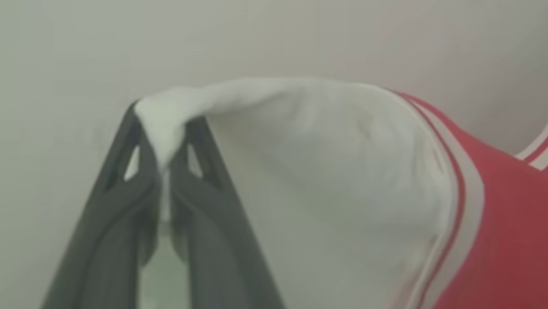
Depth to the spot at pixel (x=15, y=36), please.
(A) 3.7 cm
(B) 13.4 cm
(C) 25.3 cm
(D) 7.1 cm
(C)
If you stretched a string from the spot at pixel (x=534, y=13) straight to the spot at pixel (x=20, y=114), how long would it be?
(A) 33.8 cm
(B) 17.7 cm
(A)
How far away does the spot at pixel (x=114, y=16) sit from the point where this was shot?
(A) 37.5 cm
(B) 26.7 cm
(B)
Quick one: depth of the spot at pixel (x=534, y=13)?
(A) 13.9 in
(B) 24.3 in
(A)
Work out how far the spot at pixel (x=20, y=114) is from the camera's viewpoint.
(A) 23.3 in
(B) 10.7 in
(B)
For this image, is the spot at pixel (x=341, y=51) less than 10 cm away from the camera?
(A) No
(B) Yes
(A)
